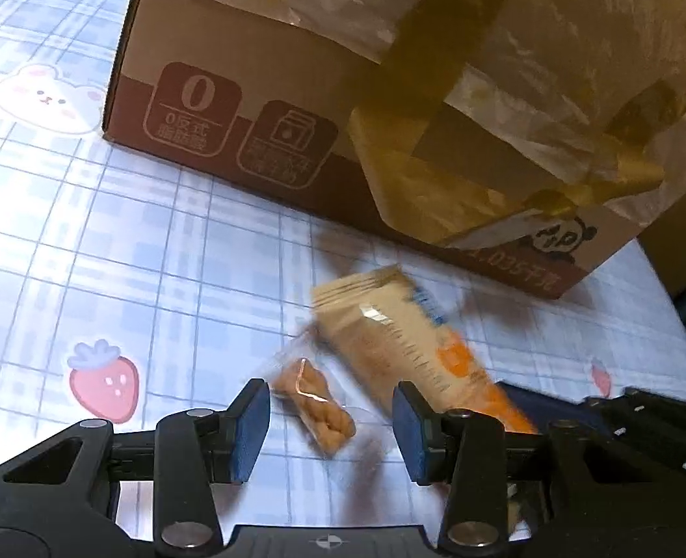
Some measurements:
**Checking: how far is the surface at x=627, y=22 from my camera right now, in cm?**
Roughly 14 centimetres from the viewpoint.

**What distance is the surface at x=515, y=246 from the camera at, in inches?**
Depth: 9 inches.

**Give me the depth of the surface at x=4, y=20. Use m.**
The depth is 0.20 metres.

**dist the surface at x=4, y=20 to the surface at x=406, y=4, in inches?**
About 9 inches apart.

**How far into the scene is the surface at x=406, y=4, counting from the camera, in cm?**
Approximately 14 centimetres.

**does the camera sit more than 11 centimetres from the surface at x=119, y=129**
Yes

